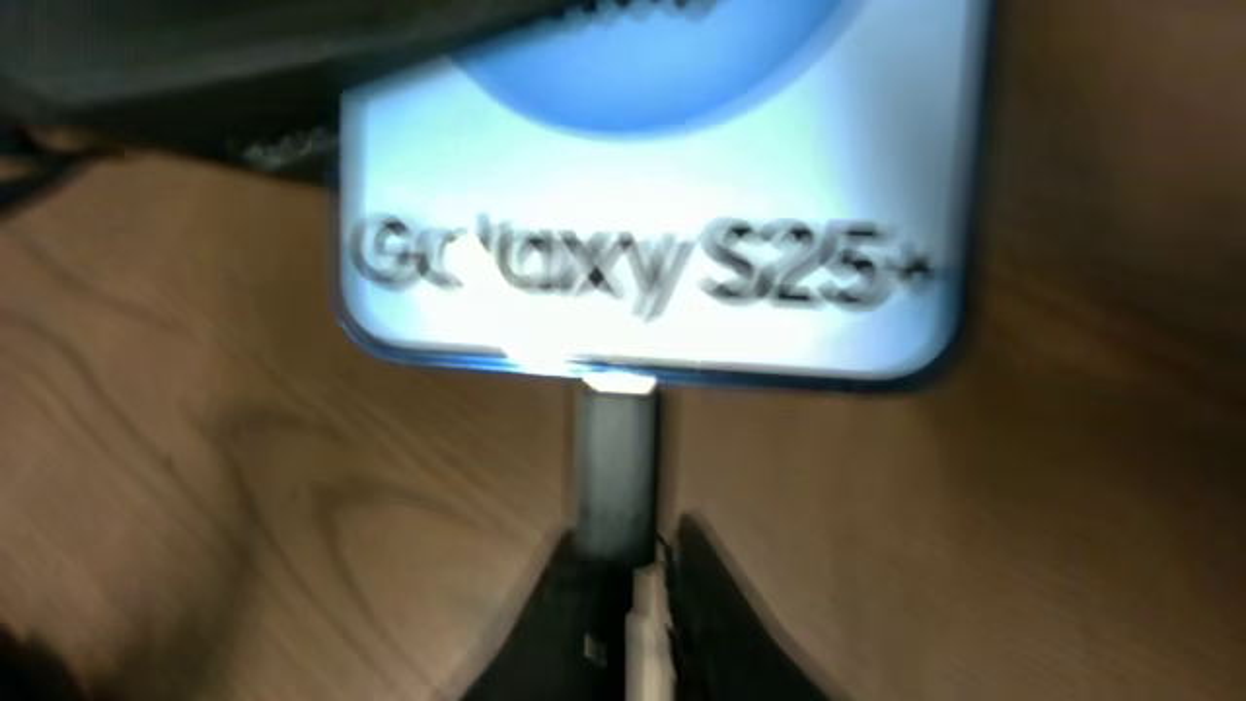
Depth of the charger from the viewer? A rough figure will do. 8 cm
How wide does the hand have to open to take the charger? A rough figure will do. 1 cm
